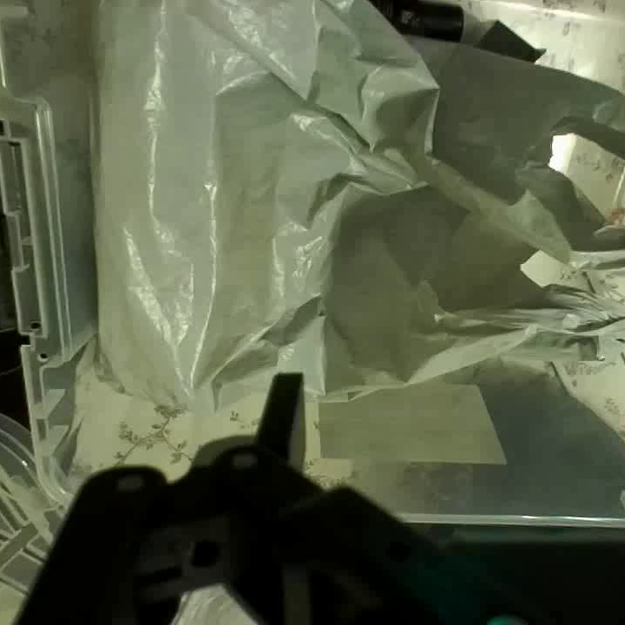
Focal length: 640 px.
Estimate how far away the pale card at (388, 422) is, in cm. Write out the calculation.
Physical size ~ 16.1 cm
Opposite edges: (319, 422), (492, 422)
Size in pixels = 492 - 319 = 173 px
Depth = focal length * physical size / size in pixels = 640 * 16.1 / 173 = 59.6 cm
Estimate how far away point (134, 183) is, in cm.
37.6
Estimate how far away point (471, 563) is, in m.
0.081
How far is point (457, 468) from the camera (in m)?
0.552
